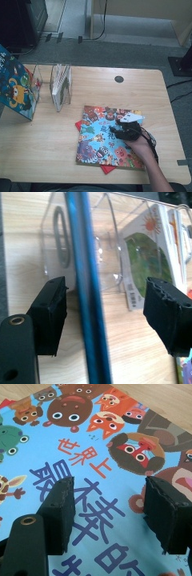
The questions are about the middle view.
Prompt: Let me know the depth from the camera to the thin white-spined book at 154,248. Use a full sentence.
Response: Looking through the camera, the thin white-spined book at 154,248 is about 29.4 centimetres away.

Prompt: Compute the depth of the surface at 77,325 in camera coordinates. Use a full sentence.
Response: In this image, the depth of the surface at 77,325 is roughly 33.6 centimetres.

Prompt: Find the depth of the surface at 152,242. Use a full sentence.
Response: The distance from the camera to the surface at 152,242 is 29.7 centimetres.

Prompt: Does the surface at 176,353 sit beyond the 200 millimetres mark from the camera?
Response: No

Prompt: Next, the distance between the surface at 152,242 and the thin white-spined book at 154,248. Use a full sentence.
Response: The Euclidean distance from the surface at 152,242 to the thin white-spined book at 154,248 measures 1.2 centimetres.

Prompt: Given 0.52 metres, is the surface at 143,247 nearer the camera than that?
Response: Yes

